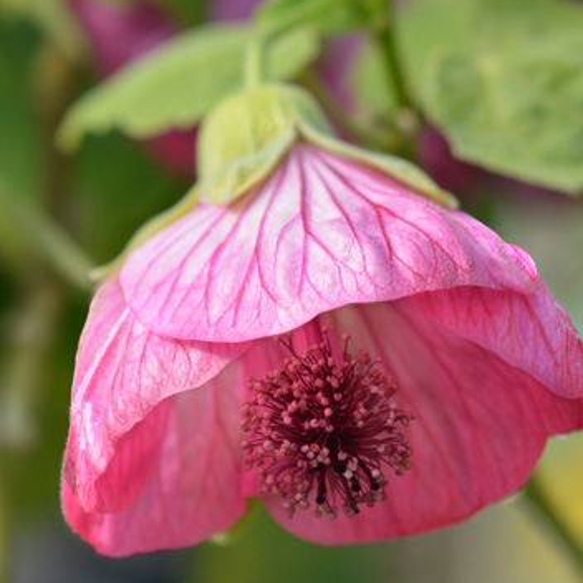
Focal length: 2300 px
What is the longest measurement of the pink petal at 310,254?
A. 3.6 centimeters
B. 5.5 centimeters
A. 3.6 centimeters

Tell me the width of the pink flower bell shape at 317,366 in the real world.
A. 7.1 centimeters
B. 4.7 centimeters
B. 4.7 centimeters

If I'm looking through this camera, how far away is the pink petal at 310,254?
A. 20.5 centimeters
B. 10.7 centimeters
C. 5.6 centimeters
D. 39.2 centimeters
A. 20.5 centimeters

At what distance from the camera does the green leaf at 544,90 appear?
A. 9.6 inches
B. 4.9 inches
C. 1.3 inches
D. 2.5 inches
A. 9.6 inches

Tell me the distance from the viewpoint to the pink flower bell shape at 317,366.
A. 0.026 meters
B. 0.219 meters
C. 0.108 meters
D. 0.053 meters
B. 0.219 meters

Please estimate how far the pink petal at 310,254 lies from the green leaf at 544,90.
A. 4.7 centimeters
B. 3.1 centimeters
A. 4.7 centimeters

